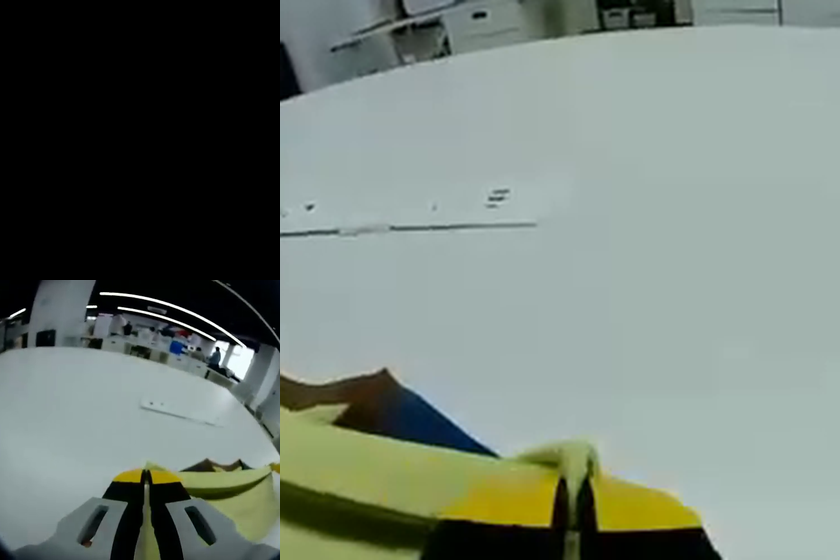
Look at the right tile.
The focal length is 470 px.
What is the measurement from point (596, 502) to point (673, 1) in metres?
4.709

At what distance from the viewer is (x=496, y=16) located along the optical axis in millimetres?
1918

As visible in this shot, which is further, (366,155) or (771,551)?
(366,155)

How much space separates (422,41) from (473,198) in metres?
3.062

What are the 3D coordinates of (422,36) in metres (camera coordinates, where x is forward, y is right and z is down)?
(2.816, -0.948, -1.648)

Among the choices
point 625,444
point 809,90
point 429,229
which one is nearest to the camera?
point 625,444

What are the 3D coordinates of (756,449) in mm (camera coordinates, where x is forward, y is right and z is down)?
(161, 74, 65)

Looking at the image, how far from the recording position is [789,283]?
0.734 ft

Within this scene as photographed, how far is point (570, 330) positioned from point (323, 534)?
0.147m

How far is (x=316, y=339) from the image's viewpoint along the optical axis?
256 millimetres

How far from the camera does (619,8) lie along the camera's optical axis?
3972 millimetres

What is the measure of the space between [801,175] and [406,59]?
3175 millimetres

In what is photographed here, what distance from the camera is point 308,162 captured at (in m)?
0.527

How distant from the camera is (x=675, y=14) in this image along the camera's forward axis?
12.775 ft

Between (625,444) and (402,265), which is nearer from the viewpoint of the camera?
(625,444)

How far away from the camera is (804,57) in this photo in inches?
20.61

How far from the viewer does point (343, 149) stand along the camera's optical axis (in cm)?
53.1

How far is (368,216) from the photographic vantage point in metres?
0.365

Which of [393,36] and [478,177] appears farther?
[393,36]

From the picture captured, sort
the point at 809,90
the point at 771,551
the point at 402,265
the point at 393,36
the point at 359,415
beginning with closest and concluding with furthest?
1. the point at 771,551
2. the point at 359,415
3. the point at 402,265
4. the point at 809,90
5. the point at 393,36

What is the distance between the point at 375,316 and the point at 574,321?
0.121m

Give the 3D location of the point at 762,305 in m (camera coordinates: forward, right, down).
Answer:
(0.216, 0.099, 0.013)

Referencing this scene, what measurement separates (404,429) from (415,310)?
0.087 meters
